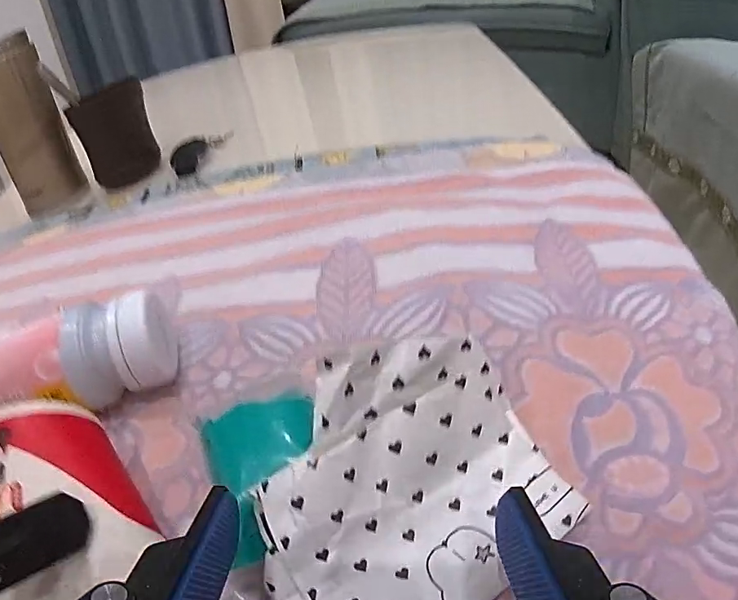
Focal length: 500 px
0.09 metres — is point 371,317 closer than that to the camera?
no
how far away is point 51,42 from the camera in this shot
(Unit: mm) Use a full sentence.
Point 51,42 is at a depth of 1548 millimetres.
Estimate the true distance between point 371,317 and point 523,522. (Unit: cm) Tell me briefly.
Straight-line distance, point 371,317 to point 523,522: 12.3 centimetres.
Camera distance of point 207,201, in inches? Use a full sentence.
From where the picture was taken, point 207,201 is about 13.0 inches away.
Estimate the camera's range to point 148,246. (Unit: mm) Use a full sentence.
From the lens, point 148,246 is about 297 millimetres away.
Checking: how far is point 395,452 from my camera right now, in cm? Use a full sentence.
The range from the camera to point 395,452 is 12.5 centimetres.
